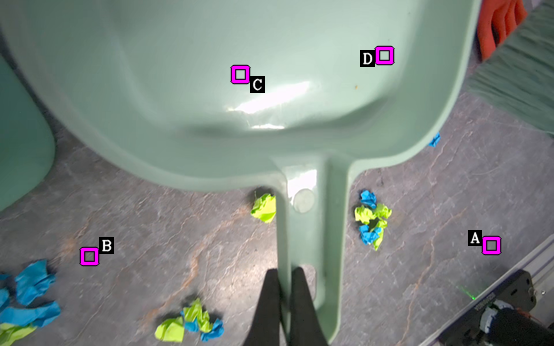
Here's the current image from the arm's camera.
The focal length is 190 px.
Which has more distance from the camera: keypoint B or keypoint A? keypoint A
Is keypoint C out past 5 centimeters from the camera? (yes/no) yes
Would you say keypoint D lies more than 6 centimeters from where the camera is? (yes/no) yes
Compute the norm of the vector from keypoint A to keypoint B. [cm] 54.6 centimeters
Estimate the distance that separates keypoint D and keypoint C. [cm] 6.8 centimeters
